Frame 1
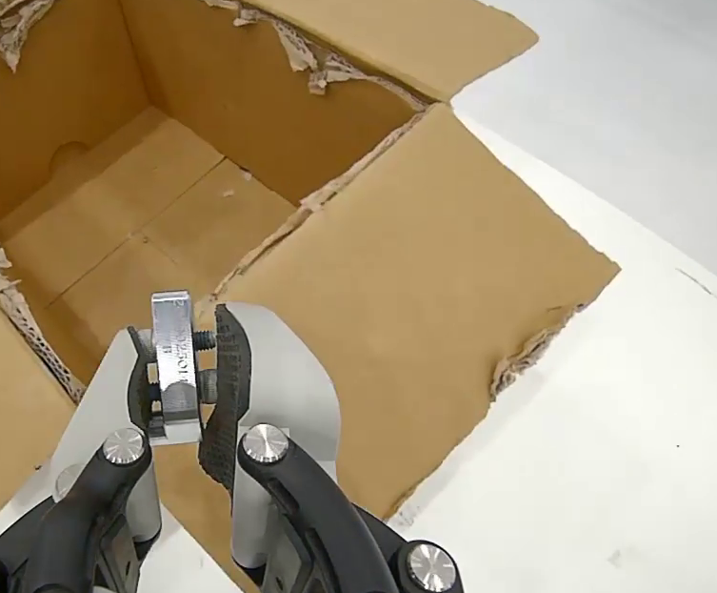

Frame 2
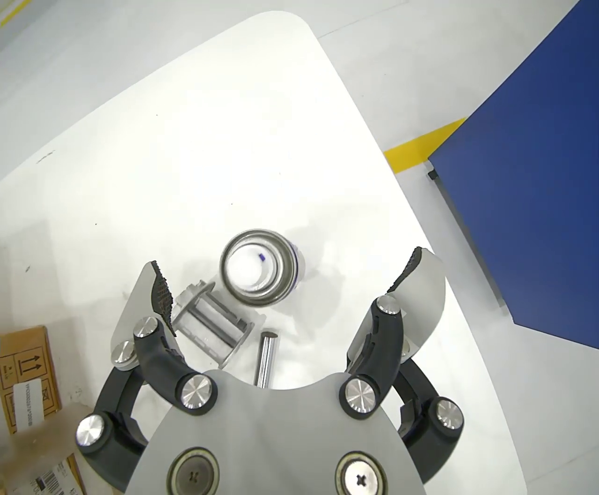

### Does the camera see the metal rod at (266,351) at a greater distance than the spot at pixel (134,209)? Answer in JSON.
{"answer": false}

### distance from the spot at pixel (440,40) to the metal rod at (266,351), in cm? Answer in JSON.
{"answer_cm": 146.5}

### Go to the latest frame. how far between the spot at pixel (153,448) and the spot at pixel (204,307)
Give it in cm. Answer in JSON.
{"answer_cm": 13.0}

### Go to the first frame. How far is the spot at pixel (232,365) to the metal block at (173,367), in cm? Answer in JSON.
{"answer_cm": 1.6}

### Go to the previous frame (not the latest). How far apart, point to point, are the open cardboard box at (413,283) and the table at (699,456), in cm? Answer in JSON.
{"answer_cm": 27.5}

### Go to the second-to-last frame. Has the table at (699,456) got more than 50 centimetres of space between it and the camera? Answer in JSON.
{"answer": false}

